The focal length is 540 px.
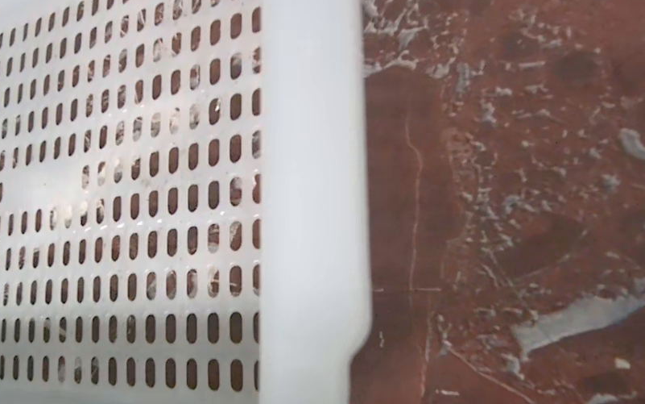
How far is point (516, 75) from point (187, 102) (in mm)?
119

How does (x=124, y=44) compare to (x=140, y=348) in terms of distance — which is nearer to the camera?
(x=140, y=348)

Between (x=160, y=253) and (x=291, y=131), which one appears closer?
(x=291, y=131)

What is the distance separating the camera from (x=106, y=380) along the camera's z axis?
0.661 feet

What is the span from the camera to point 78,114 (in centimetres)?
23.9

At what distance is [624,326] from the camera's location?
0.163 meters

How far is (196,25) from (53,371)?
0.488 ft

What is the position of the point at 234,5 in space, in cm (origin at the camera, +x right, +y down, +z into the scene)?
(-3.7, -7.3, 22.2)

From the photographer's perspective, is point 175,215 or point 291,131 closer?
point 291,131

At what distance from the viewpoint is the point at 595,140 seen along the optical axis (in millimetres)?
177

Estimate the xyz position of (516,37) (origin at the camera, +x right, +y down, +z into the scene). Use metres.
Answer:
(0.060, -0.048, 0.192)

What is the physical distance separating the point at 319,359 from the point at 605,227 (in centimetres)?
12.4

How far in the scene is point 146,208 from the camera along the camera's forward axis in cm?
21.4

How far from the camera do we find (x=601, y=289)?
16.6 centimetres

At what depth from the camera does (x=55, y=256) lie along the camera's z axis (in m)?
0.226

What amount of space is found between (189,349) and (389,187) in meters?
0.090

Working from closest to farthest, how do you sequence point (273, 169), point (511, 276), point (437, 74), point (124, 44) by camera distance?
1. point (273, 169)
2. point (511, 276)
3. point (437, 74)
4. point (124, 44)

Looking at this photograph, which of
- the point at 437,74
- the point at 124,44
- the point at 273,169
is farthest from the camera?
the point at 124,44

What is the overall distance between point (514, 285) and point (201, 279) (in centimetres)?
10.5

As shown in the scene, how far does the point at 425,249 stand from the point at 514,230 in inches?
1.04

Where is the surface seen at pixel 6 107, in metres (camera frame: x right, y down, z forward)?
(-0.162, -0.045, 0.258)

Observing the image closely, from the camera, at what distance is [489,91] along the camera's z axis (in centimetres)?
19.1

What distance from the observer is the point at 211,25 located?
224 mm
